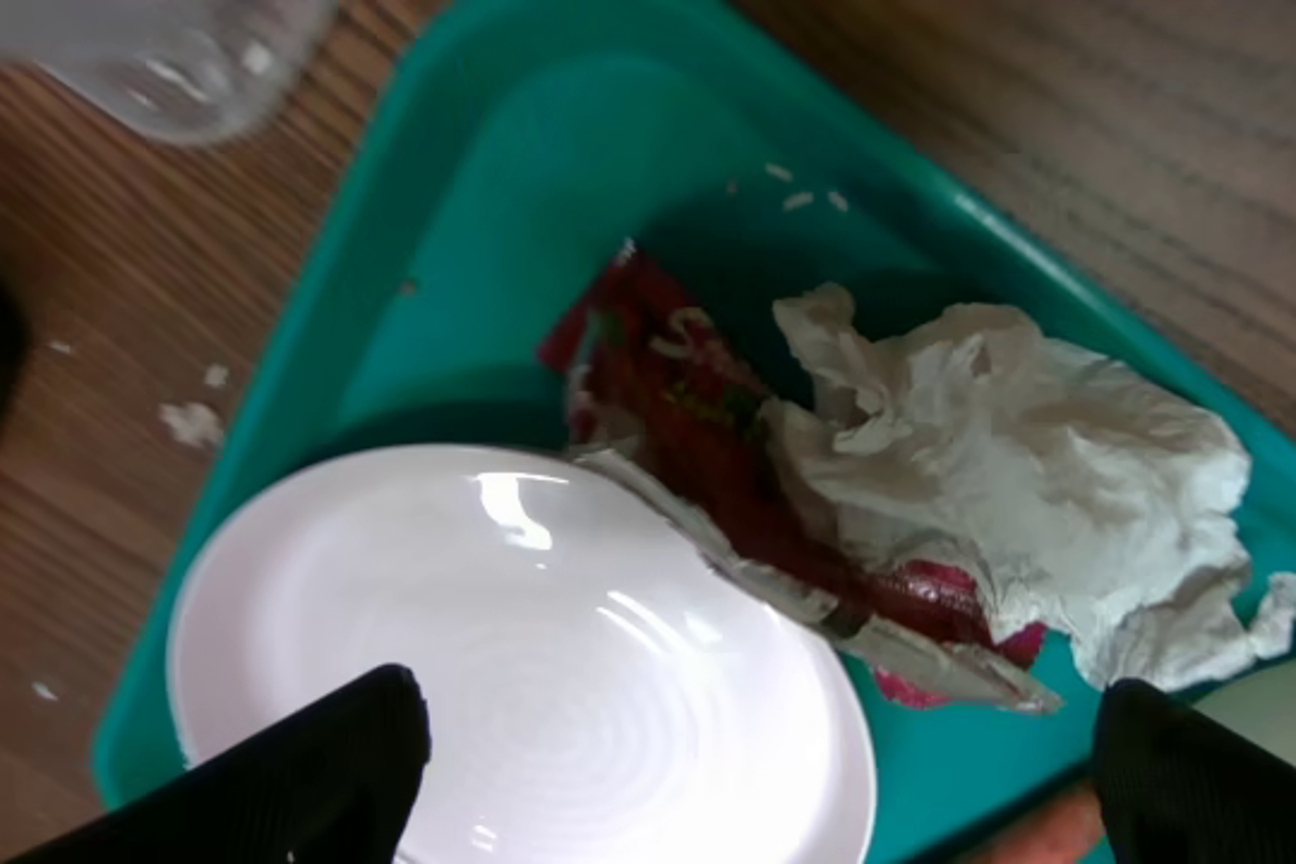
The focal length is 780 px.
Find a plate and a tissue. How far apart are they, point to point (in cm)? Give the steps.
Plate: pixel (651, 728), depth: about 21.5 cm
Tissue: pixel (987, 454), depth: about 14.0 cm
Offset across the image: about 10.5 cm
Depth offset = 21.5 - 14.0 = 7.5 cm
Straight-line distance = sqrt(offset across the image^2 + depth offset^2) = sqrt(10.5^2 + 7.5^2) = 12.9 cm
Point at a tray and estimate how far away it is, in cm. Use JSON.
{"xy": [577, 111], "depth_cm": 16.1}
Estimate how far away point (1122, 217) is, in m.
0.160
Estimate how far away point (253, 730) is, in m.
0.222
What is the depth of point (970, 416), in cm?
13.9
